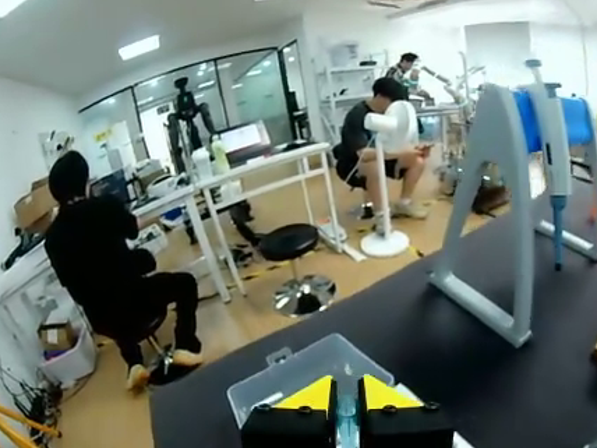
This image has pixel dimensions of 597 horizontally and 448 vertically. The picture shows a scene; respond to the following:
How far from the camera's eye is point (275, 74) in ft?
17.792

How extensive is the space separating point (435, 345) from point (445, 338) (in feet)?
0.052

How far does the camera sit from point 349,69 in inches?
165.11

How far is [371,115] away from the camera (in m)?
1.588

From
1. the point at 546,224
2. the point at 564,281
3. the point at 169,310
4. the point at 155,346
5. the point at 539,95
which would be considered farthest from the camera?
the point at 169,310

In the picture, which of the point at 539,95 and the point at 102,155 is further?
the point at 102,155

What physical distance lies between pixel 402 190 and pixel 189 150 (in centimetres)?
198.7

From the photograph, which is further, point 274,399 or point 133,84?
point 133,84

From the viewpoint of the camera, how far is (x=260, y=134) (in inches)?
75.79

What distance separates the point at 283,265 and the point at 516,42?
565.0cm

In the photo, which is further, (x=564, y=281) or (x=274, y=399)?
(x=564, y=281)

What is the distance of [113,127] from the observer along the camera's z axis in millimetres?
4528

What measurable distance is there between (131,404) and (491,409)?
1602 millimetres

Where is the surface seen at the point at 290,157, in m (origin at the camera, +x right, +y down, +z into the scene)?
(-0.050, -0.380, 1.656)

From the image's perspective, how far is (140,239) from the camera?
2.888 metres

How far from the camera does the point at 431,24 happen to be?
4.567 m

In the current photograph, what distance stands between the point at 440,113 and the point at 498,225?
299.9 cm

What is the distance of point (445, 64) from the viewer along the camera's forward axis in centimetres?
496.4

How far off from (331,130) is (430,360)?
4.620 m

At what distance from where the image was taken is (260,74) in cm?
532.6

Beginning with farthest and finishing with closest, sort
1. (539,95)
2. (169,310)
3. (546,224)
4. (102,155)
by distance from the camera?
(102,155)
(169,310)
(546,224)
(539,95)

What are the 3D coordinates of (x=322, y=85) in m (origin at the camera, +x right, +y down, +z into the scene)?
(0.316, -2.247, 4.425)

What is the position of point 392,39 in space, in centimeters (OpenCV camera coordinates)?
(152.5, -344.3, 446.8)
